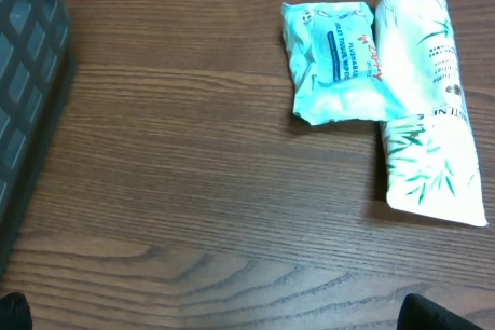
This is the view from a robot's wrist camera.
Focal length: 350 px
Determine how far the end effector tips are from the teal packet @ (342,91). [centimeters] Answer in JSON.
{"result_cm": 21.1}
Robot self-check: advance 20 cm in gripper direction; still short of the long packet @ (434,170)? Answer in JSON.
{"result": false}
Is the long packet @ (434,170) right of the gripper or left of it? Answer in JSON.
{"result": "right"}
